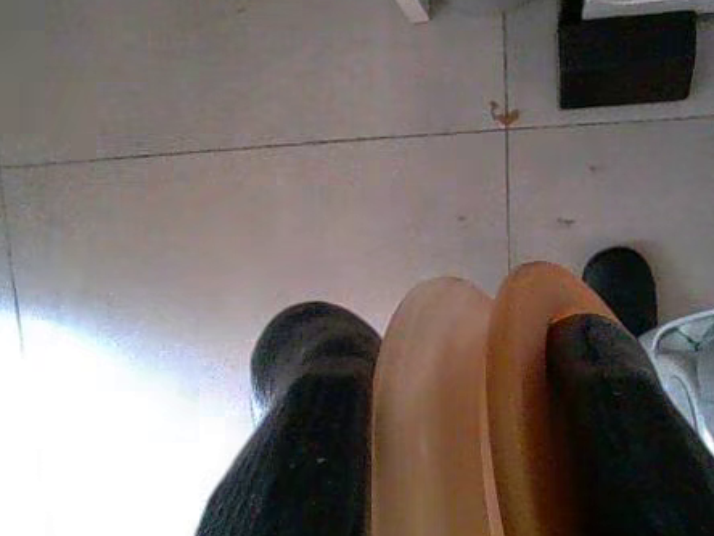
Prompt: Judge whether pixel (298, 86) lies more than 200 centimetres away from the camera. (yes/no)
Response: No.

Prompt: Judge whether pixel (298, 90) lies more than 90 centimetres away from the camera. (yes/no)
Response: No.

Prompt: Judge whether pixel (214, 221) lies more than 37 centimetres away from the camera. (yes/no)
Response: Yes.

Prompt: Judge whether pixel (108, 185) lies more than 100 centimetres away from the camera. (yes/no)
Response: No.

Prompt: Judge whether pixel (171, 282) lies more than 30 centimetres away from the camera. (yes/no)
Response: Yes.

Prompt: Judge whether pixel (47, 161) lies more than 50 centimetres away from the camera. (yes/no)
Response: Yes.

